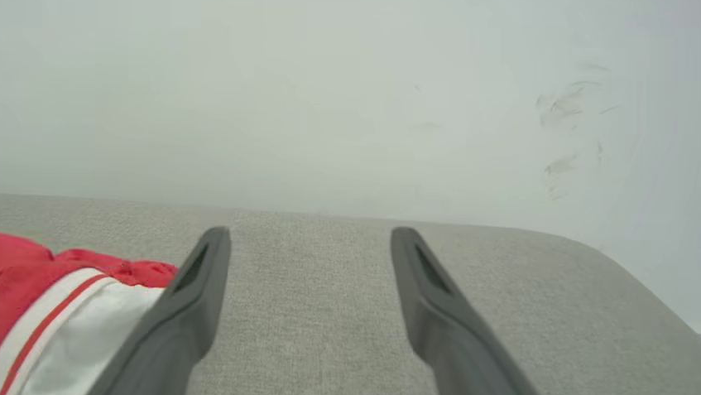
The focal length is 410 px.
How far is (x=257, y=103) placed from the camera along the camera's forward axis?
0.58 m

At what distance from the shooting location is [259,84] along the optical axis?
0.57 metres

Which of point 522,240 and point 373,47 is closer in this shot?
point 522,240

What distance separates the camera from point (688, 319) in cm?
77.5

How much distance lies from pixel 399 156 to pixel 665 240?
473 mm

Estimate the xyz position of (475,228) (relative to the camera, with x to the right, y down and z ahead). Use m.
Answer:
(0.144, 0.037, 0.485)

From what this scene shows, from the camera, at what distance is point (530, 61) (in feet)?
1.90

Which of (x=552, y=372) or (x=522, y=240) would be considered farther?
(x=522, y=240)

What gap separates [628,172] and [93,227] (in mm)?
732

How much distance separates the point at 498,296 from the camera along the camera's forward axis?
34.9 cm

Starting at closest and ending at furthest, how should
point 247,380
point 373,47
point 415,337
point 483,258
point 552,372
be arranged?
point 415,337
point 247,380
point 552,372
point 483,258
point 373,47

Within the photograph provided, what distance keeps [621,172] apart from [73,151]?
0.85 metres

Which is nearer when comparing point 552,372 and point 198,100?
point 552,372

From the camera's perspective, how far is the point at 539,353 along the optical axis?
0.29 metres

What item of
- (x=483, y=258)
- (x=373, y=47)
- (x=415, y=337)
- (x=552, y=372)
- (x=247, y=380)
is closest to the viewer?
(x=415, y=337)

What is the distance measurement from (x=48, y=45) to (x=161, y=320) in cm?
65.3

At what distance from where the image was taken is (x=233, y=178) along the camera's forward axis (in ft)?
2.05

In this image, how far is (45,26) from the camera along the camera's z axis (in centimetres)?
52.4

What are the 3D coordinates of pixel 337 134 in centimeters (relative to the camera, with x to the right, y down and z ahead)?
(-2.1, -9.4, 60.7)

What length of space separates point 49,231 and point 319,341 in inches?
11.05

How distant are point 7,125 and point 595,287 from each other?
31.97 inches

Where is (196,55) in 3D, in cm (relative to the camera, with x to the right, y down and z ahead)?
(-21.6, -19.9, 55.2)

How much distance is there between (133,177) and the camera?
61.8 cm
